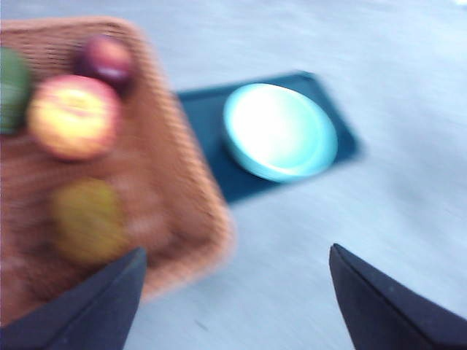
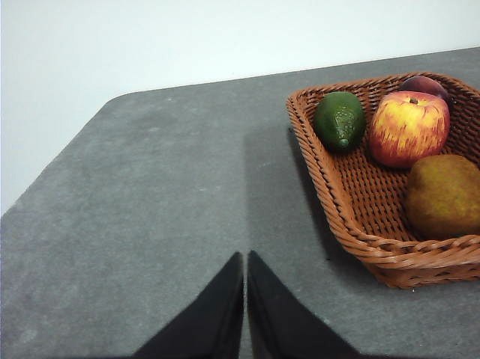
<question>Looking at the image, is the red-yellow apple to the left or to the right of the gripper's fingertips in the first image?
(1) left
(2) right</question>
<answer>(1) left</answer>
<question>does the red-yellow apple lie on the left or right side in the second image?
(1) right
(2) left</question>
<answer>(1) right</answer>
